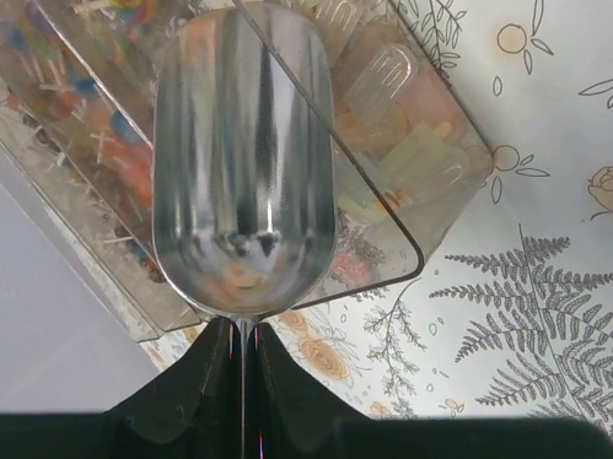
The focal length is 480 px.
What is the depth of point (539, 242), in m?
0.173
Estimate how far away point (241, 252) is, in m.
0.142
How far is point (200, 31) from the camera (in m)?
0.144
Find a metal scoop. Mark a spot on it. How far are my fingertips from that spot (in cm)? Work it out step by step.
Where the fingertips would meet: at (241, 326), depth: about 14.9 cm
Metal scoop: at (243, 220), depth: about 14.2 cm
Ahead = object depth - fingertip depth = 14.2 - 14.9 = -0.7 cm
Right of the fingertips: about 0.1 cm
Down from the fingertips: about -3.2 cm
Distance = sqrt(ahead^2 + right^2 + down^2) = sqrt((-0.7)^2 + 0.1^2 + (-3.2)^2) = 3.3 cm
